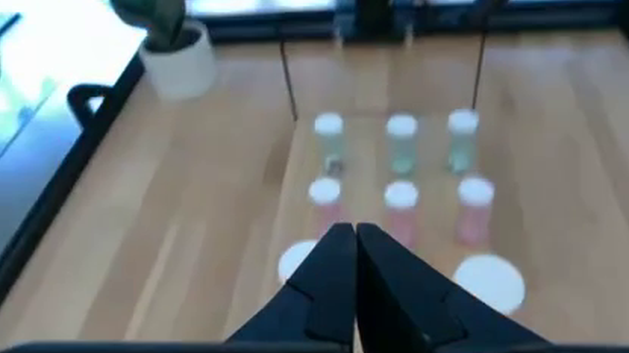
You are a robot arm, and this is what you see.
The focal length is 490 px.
<question>Report the depth value at pixel <329, 220>. Round it. Answer in a sentence.</question>
<answer>The z-distance from the camera to pixel <329, 220> is 0.43 m.</answer>
<question>which one is more distant pixel <155, 302> or pixel <543, 47>
Answer in a sentence.</question>
<answer>Out of pixel <155, 302> and pixel <543, 47>, the one further from the camera is pixel <543, 47>.</answer>
<question>What's the range from the camera to pixel <11, 320>? Round it. Answer in a sentence.</question>
<answer>From where the picture was taken, pixel <11, 320> is about 0.49 m away.</answer>
<question>pixel <12, 279> further than 0.39 m from cam
(yes/no)</question>
<answer>yes</answer>
